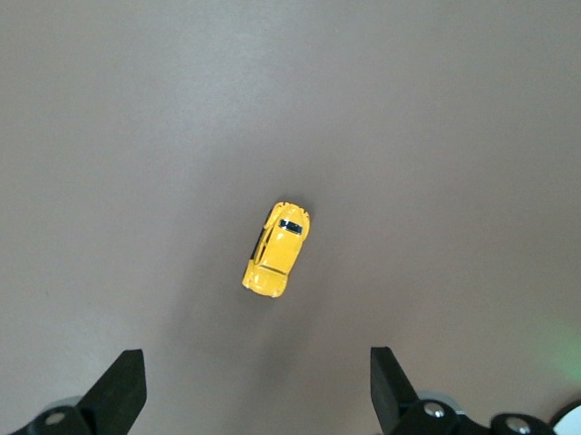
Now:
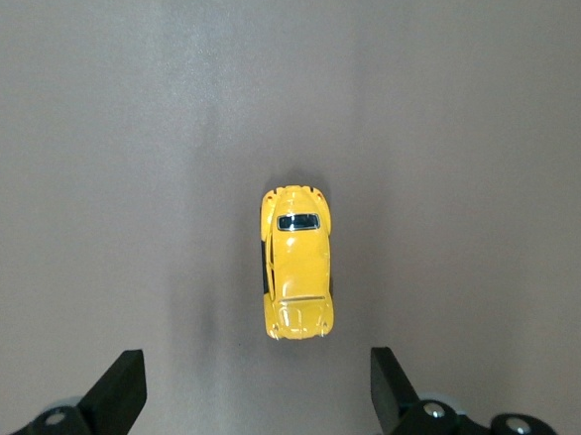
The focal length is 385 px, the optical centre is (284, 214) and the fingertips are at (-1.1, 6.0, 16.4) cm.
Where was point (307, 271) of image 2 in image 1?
[283, 255]
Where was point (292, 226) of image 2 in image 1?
[285, 227]
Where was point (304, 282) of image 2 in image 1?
[279, 261]
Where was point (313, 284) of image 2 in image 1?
[283, 264]
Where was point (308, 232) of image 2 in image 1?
[292, 234]
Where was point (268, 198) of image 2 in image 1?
[278, 206]
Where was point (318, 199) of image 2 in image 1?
[306, 219]
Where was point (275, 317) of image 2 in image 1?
[251, 274]
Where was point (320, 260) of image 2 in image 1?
[293, 252]
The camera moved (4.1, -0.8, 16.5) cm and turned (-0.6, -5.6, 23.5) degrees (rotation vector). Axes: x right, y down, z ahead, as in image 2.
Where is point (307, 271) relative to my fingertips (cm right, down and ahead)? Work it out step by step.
In image 1: (283, 255)
Lens distortion: small
Corrected for the turn = (283, 255) rotated by (0.6, 5.6, -23.5) degrees = (335, 241)
Shift in y = 241 - 271 = -30 px
Pixels from centre = 241 - 214 = 27 px
Depth = (focal length * move down - pixels from centre * move ahead) / shift = (385 * (-0.8) - 27 * 16.5) / (-30) = (-308 - 445.5) / (-30) = -753.5 / (-30) = 25.1 cm
Right of the camera = (x - centre x) * depth / focal length = (307 - 284) * 25.1 / 385 = 1.5 cm
Down from the camera = (y - centre y) * depth / focal length = (271 - 214) * 25.1 / 385 = 3.7 cm
Offset = (right, down, depth) - fingertips = (1.5, 3.7, 25.1) - (-1.1, 6.0, 16.4) = (2.6, -2.3, 8.7) cm
If I closed now, would that point be between the fingertips? no
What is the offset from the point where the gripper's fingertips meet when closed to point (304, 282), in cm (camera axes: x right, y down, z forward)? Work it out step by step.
In image 1: (279, 261)
Lens distortion: small
Corrected for the turn = (279, 261) rotated by (0.6, 5.6, -23.5) degrees = (334, 248)
Shift in y = 248 - 282 = -34 px
Pixels from centre = 248 - 214 = 34 px
Depth = (focal length * move down - pixels from centre * move ahead) / shift = (385 * (-0.8) - 34 * 16.5) / (-34) = (-308 - 561) / (-34) = -869 / (-34) = 25.6 cm
Right of the camera = (x - centre x) * depth / focal length = (304 - 284) * 25.6 / 385 = 1.3 cm
Down from the camera = (y - centre y) * depth / focal length = (282 - 214) * 25.6 / 385 = 4.5 cm
Offset = (right, down, depth) - fingertips = (1.3, 4.5, 25.6) - (-1.1, 6.0, 16.4) = (2.4, -1.5, 9.2) cm
If I closed now, would that point be between the fingertips? no
